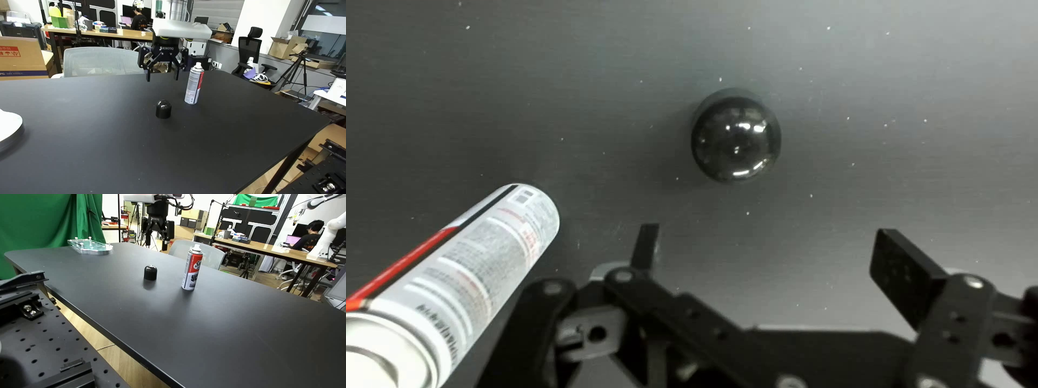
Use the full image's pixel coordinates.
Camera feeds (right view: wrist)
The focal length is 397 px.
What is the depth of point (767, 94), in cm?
25.6
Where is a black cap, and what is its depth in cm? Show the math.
Pixel: (736, 139)
Endpoints: (691, 135), (780, 135)
Apparent size = 780 - 691 = 89 px
Physical size ≈ 5.1 cm
Distance from the camera = focal length × physical size / apparent size = 397 × 5.1 / 89 = 22.7 cm
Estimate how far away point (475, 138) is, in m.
0.27
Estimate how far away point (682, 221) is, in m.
0.29
